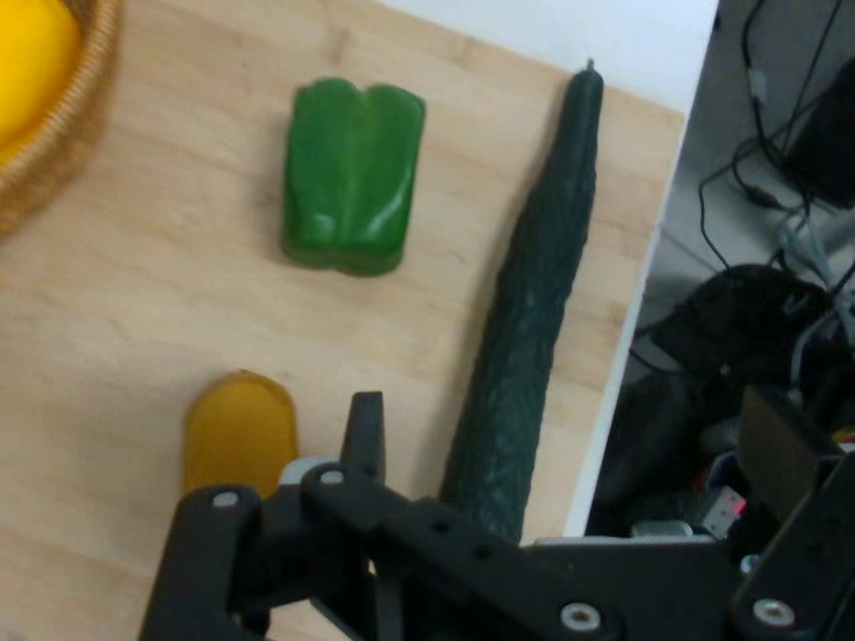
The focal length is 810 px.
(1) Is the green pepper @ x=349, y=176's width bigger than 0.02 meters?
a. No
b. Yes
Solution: b
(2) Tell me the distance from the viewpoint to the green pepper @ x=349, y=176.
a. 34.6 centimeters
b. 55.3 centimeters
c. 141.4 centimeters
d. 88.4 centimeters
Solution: a
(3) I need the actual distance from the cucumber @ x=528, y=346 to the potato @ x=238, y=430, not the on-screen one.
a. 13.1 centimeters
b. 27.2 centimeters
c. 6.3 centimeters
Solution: a
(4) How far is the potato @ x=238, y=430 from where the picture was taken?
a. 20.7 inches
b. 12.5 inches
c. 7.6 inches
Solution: b
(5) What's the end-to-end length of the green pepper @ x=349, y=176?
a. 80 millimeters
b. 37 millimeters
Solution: a
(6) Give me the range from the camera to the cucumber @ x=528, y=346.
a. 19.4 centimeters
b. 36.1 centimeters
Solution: b
